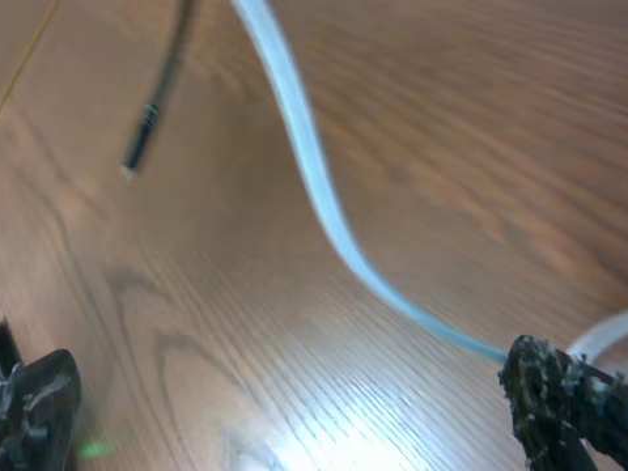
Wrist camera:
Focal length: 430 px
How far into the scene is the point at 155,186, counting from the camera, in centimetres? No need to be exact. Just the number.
41
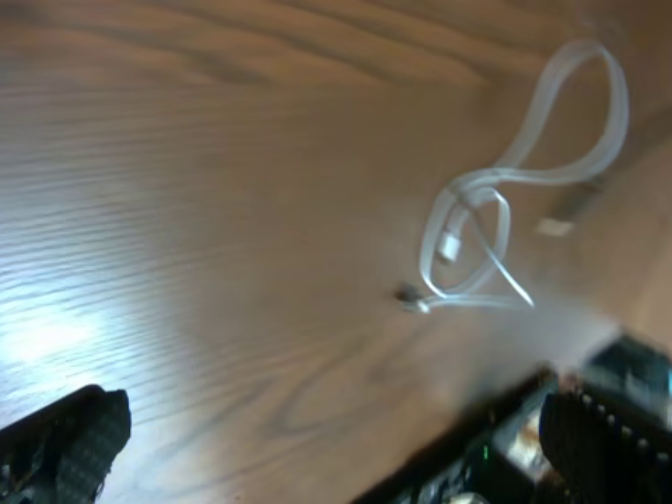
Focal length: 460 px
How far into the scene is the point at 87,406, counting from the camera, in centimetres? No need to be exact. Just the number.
9
